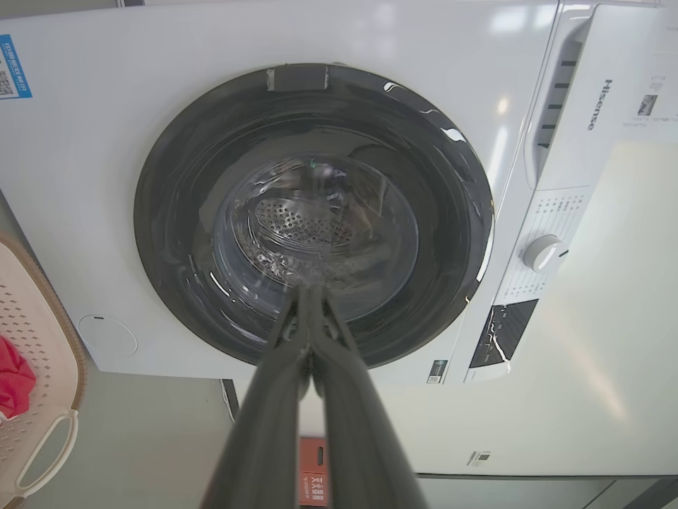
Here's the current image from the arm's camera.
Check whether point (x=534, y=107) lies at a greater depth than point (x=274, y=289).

no

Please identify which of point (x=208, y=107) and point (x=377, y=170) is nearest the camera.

Closer: point (x=208, y=107)

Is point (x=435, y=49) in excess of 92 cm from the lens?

no

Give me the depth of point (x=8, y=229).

It's about 51.9 cm away.

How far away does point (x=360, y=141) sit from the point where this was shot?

Point (x=360, y=141) sits about 45.6 cm away.

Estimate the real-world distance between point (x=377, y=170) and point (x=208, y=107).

approx 22.7 cm

